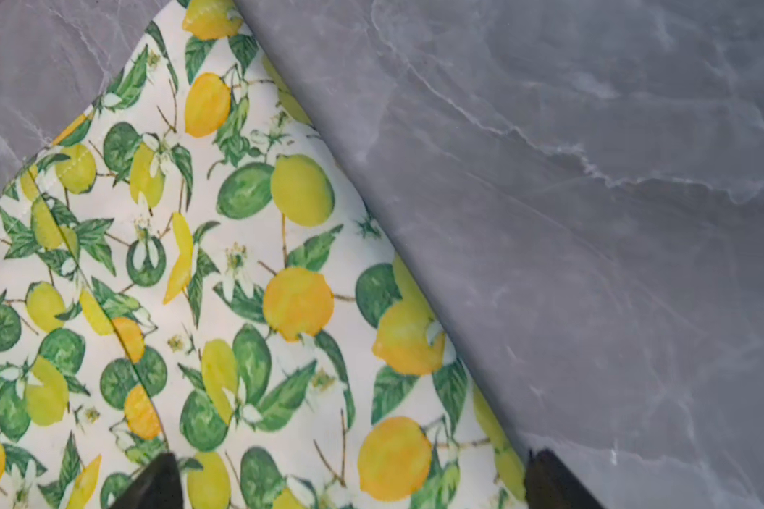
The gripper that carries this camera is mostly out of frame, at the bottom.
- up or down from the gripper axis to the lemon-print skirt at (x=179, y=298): Down.
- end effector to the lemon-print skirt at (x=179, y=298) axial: 9cm.
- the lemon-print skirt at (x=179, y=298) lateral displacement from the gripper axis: Left: 7cm.
